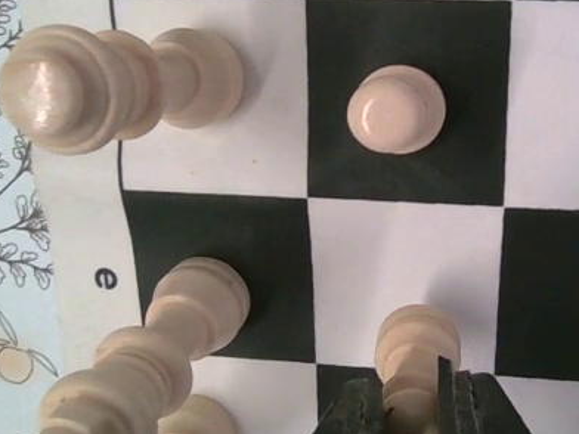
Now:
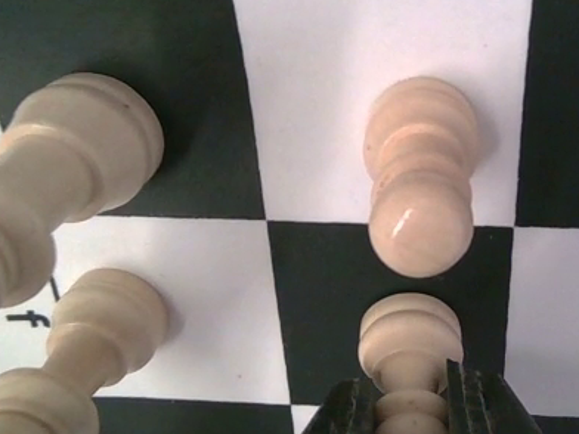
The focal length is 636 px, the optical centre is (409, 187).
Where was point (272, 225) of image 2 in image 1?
[320, 367]
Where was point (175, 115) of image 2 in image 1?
[258, 287]
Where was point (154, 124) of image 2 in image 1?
[245, 294]
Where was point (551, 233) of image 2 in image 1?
[521, 380]
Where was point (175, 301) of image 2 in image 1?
[241, 422]
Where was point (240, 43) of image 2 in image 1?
[310, 244]
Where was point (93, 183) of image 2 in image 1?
[209, 335]
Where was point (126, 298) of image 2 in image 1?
[208, 418]
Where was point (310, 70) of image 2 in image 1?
[356, 263]
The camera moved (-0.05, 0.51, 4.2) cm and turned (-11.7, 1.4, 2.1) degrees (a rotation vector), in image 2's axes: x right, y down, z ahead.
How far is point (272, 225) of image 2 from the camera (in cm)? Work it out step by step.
Same point in image 1: (320, 367)
Lens distortion: small
With the camera's turn undone = (320, 367) rotated by (11.7, -1.4, -2.1) degrees = (312, 236)
Parallax in x = 312 - 272 = 40 px
Pixels from centre = 312 - 409 = -97 px
Depth = (focal length * move right - pixels from centre * move ahead) / parallax = (636 * (-0.05) - (-97) * 4.2) / 40 = (-31.8 - (-407.4)) / 40 = 375.6 / 40 = 9.4 cm
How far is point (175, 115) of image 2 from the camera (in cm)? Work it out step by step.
Same point in image 1: (258, 287)
Lens distortion: small
With the camera's turn undone = (258, 287) rotated by (11.7, -1.4, -2.1) degrees = (245, 162)
Parallax in x = 245 - 175 = 70 px
Pixels from centre = 245 - 409 = -164 px
Depth = (focal length * move right - pixels from centre * move ahead) / parallax = (636 * (-0.05) - (-164) * 4.2) / 70 = (-31.8 - (-688.8)) / 70 = 657 / 70 = 9.4 cm
